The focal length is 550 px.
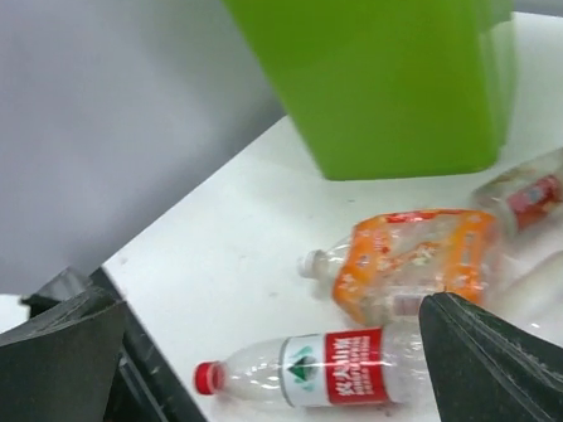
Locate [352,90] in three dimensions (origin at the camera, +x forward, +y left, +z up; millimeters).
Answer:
(592, -75, 129)

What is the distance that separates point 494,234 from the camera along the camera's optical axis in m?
0.49

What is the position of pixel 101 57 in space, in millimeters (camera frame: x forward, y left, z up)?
(741, 242, 206)

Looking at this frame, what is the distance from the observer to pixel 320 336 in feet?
1.57

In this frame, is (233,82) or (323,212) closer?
(323,212)

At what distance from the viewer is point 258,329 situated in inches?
23.39

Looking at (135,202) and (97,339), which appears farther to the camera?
(135,202)

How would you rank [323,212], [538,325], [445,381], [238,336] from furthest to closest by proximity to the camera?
1. [323,212]
2. [238,336]
3. [538,325]
4. [445,381]

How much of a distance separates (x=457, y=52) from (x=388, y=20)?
7.3 centimetres

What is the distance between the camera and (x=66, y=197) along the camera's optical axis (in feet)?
2.58

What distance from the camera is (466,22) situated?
50.7 centimetres

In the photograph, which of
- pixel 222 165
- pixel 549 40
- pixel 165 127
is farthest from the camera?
pixel 222 165

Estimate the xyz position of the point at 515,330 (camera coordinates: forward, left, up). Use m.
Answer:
(0.110, -0.048, -0.024)

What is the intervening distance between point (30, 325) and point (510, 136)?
2.065 feet

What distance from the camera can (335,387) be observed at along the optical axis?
17.64 inches

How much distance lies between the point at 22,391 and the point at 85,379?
0.03 m

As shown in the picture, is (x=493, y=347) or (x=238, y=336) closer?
(x=493, y=347)

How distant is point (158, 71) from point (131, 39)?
5.8 cm

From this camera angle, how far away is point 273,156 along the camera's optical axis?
32.21 inches

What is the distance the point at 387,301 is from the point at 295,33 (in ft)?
0.92

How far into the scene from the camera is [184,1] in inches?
30.57

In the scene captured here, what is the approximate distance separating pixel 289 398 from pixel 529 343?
0.39m

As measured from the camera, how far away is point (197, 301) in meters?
0.67
